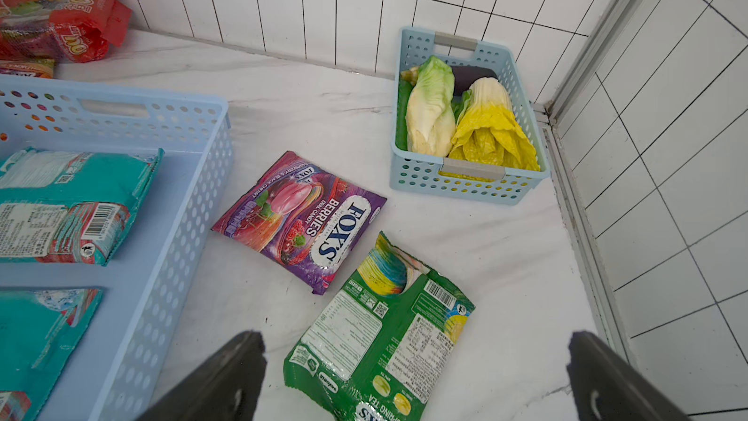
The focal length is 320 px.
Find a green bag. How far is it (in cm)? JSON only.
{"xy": [377, 345], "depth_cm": 31.2}
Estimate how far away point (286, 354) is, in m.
0.308
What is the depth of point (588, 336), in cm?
8.9
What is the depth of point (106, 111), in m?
0.366
